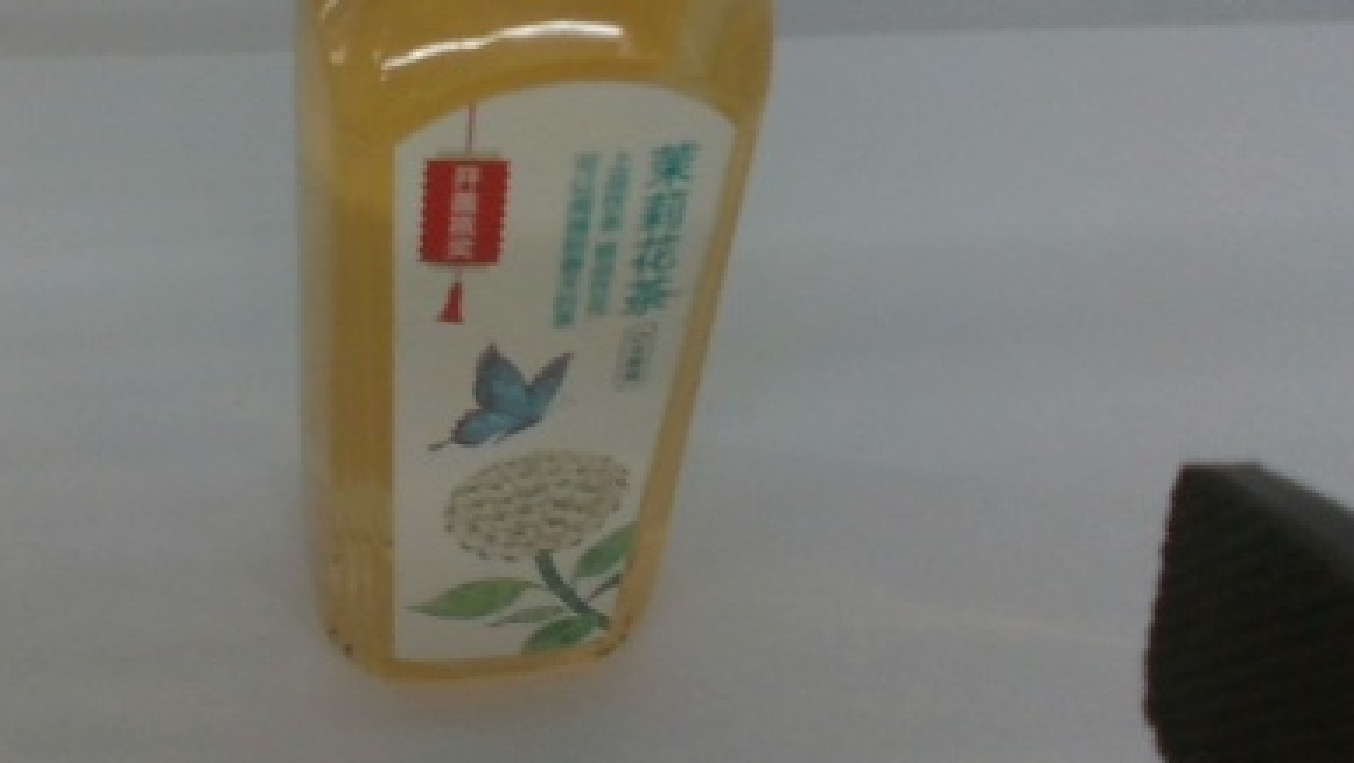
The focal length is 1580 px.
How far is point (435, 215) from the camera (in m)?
0.201
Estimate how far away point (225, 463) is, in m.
0.313
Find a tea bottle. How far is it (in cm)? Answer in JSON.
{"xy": [544, 180], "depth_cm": 19.8}
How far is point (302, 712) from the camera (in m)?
0.275
